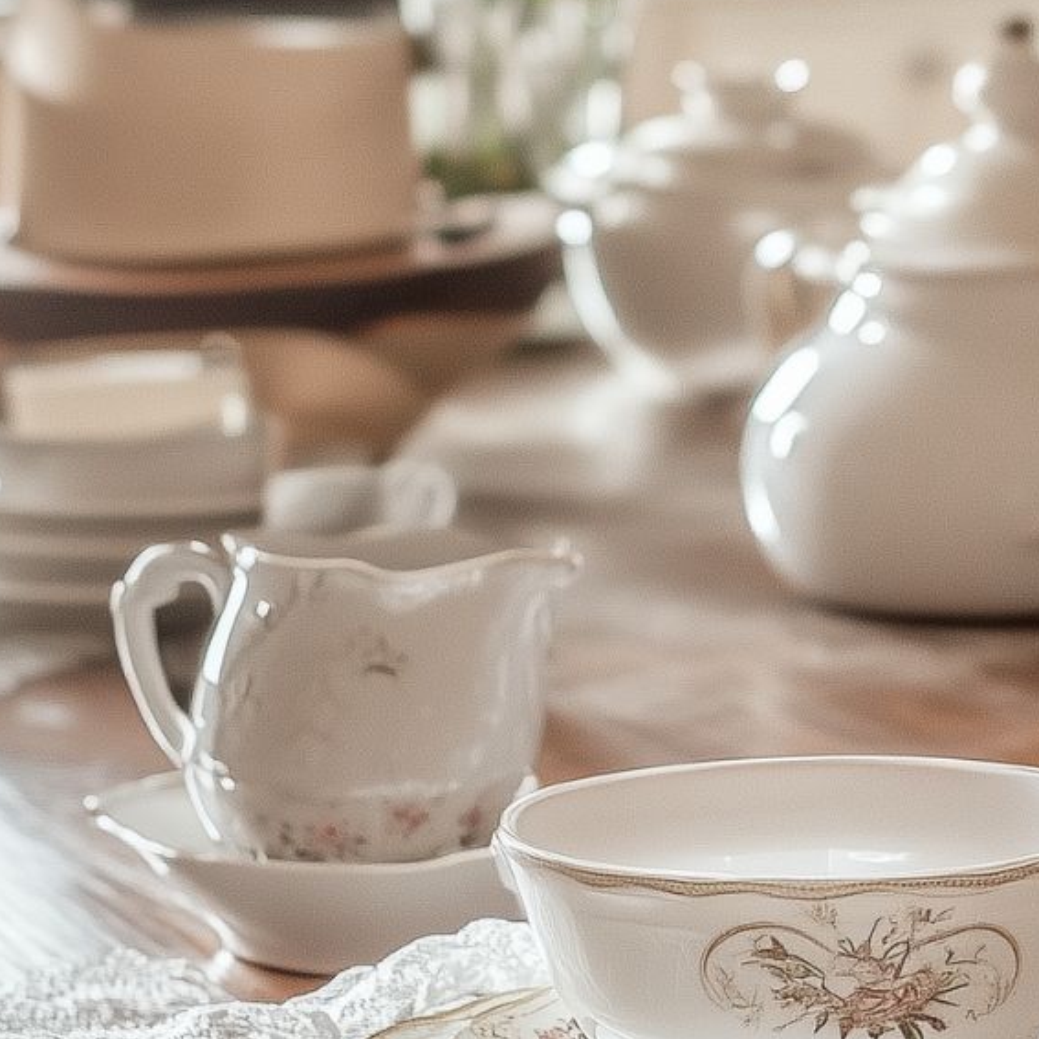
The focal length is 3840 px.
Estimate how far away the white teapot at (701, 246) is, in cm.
173.9
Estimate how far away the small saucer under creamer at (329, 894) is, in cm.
95.8
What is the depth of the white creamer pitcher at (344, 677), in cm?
99.7
